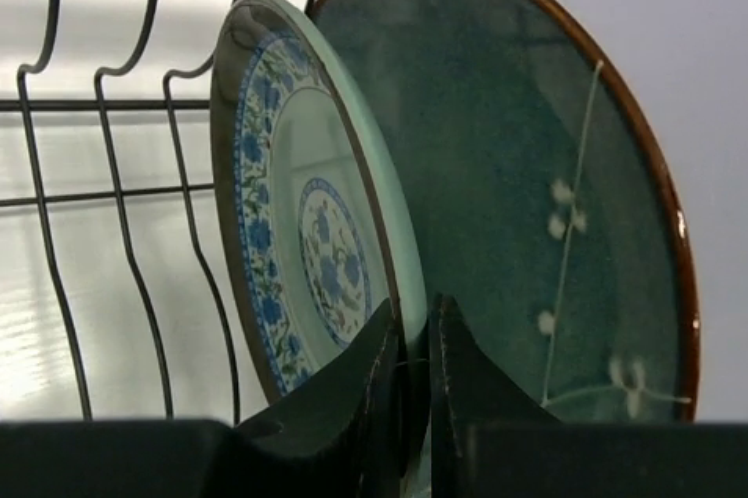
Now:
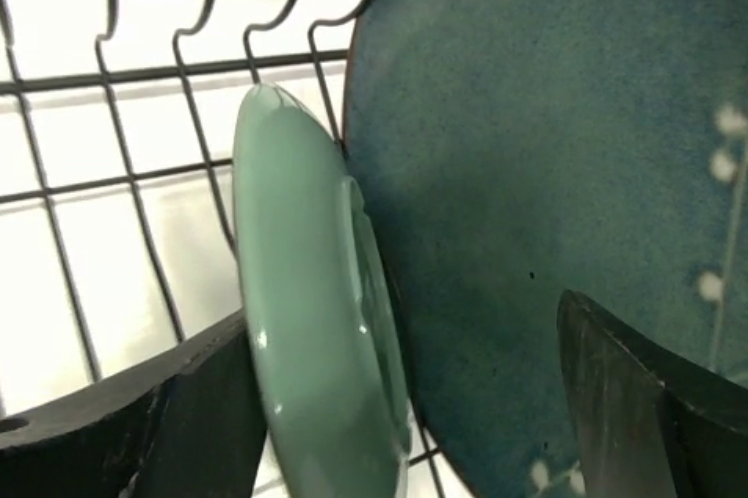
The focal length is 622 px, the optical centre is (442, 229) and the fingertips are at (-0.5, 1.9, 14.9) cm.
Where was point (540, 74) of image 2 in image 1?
[425, 141]
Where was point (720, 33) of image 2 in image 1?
[554, 125]
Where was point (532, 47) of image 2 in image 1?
[420, 118]
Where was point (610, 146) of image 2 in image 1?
[476, 205]
